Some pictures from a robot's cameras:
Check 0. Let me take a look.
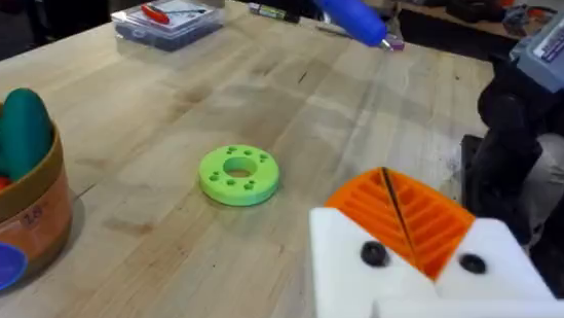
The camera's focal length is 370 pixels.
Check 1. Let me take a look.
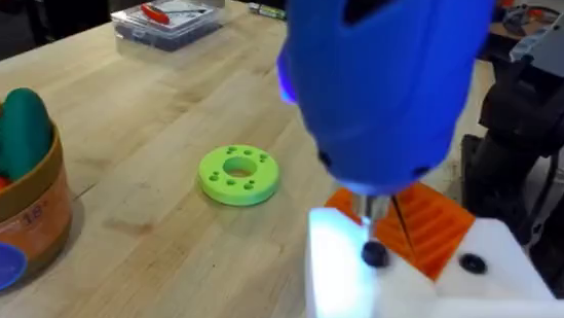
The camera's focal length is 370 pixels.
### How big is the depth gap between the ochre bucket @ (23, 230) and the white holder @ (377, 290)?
17.3 centimetres

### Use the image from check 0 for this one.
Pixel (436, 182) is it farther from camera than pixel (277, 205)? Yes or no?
yes

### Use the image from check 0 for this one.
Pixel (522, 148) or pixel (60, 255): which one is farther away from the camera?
pixel (522, 148)

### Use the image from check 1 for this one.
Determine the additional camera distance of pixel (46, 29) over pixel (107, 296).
210.5 centimetres

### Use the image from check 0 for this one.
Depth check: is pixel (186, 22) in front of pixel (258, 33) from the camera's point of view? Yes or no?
yes

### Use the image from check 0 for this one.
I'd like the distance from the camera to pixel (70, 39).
68.0 centimetres

